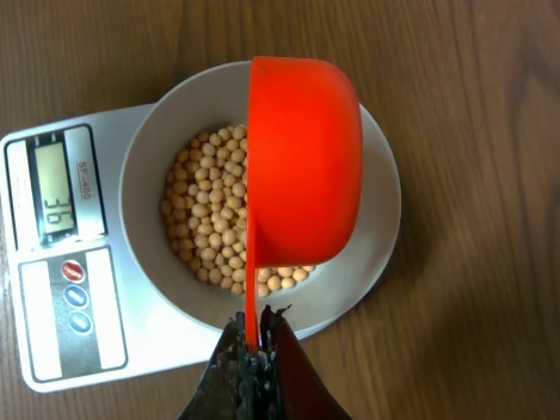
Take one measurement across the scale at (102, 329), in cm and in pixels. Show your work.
Actual size ≈ 15.0 cm
Opposite edges: (71, 120), (126, 377)
Apparent size = √((126 − 71)² + (377 − 120)²) = 263 px
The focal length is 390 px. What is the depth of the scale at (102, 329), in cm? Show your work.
Distance from the camera = focal length × actual size / apparent size = 390 × 15.0 / 263 = 22.2 cm
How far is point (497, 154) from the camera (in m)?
0.258
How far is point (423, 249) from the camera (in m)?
0.247
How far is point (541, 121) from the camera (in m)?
0.263
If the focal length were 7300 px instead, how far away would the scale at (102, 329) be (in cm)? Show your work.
Distance from the camera = focal length × actual size / apparent size = 7300 × 15.0 / 263 = 416.3 cm
